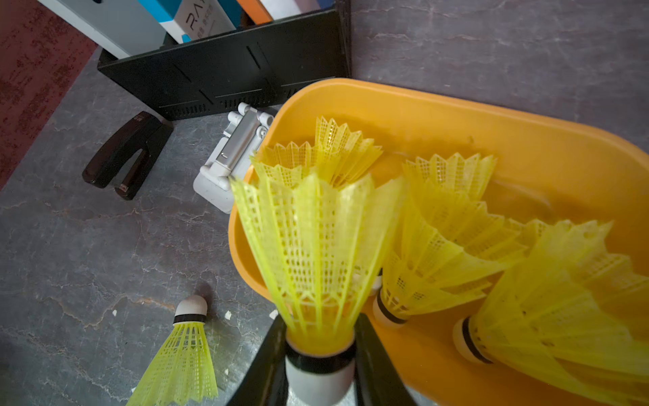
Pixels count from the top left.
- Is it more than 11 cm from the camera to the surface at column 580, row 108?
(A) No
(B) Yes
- (B)
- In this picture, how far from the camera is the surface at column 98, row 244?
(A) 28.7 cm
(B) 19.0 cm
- (A)
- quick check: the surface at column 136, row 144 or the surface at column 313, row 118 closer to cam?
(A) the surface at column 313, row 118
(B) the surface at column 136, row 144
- (A)
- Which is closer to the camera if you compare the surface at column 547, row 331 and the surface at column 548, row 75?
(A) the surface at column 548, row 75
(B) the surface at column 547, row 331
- (B)
